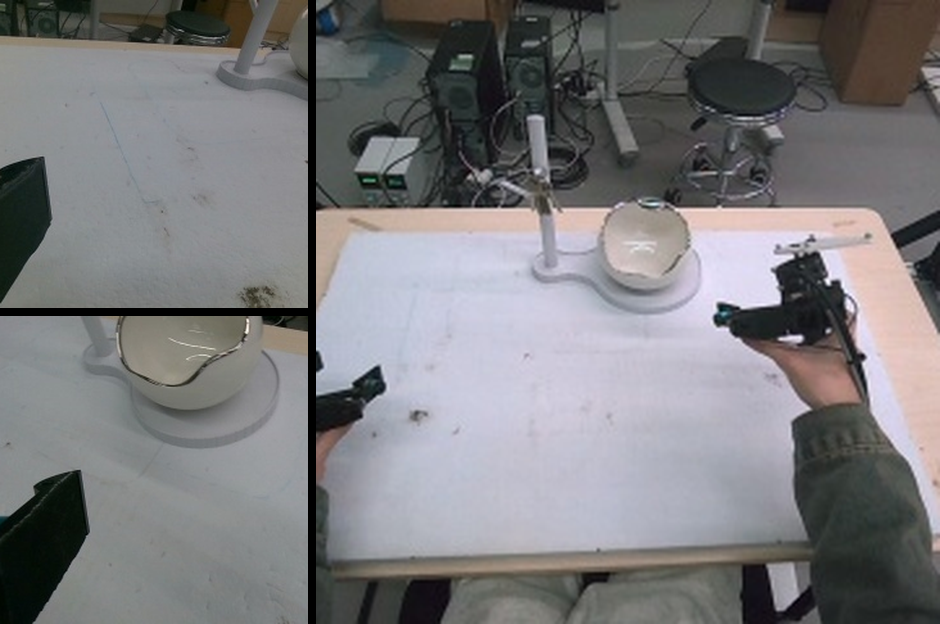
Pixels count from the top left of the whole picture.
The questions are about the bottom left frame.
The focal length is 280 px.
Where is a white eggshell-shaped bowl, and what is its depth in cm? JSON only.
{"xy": [186, 360], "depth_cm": 31.8}
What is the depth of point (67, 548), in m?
0.079
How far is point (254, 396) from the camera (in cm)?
29.3
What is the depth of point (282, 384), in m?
0.318
